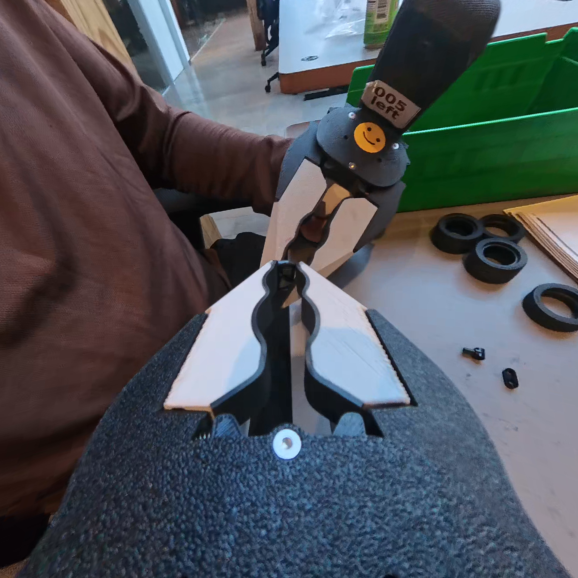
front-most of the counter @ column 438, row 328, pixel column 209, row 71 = counter @ column 438, row 328
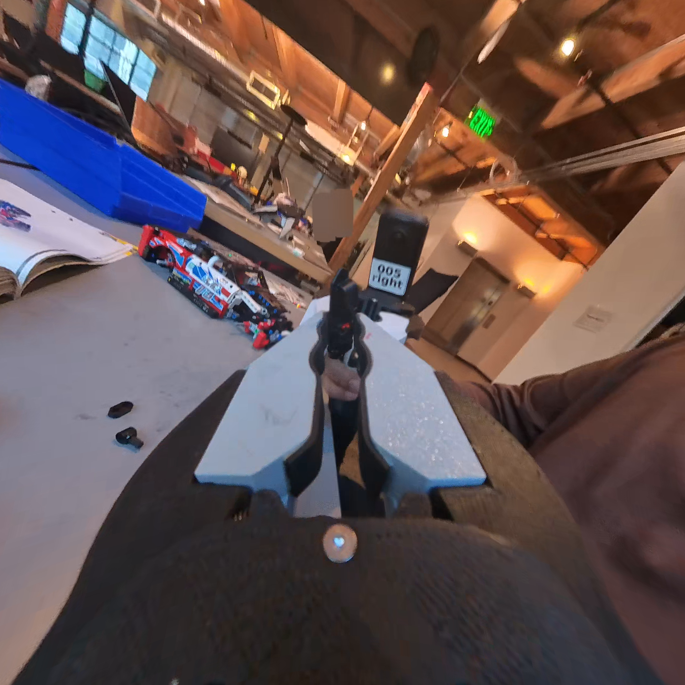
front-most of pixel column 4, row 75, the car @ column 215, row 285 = car @ column 215, row 285
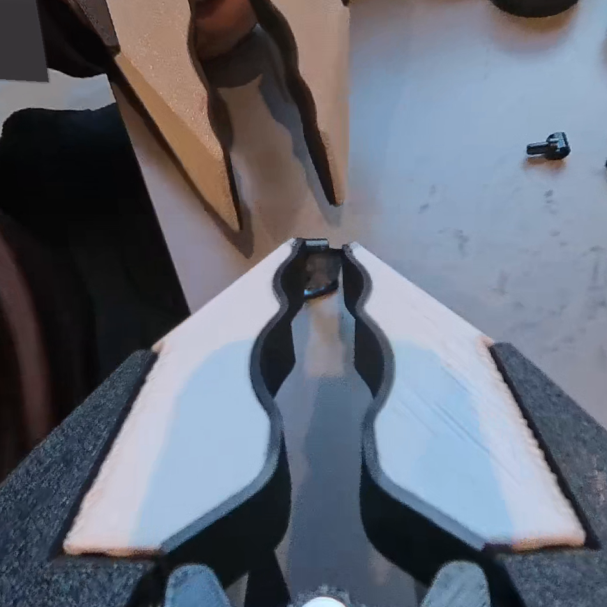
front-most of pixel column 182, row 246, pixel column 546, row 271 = pixel column 546, row 271
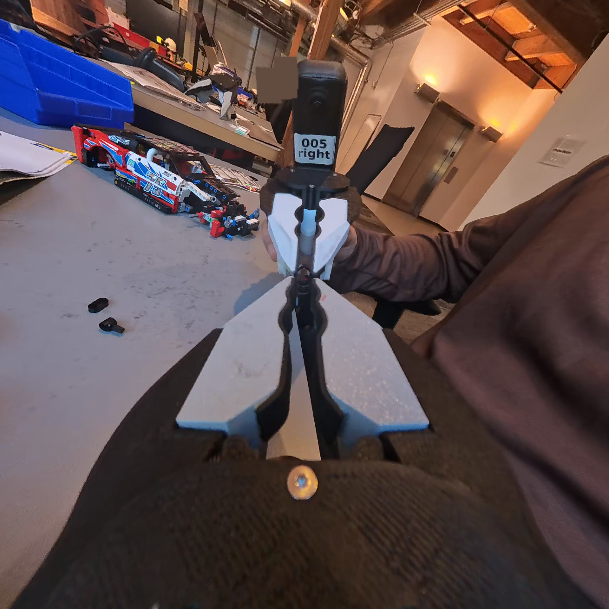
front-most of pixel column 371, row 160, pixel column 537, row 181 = pixel column 371, row 160
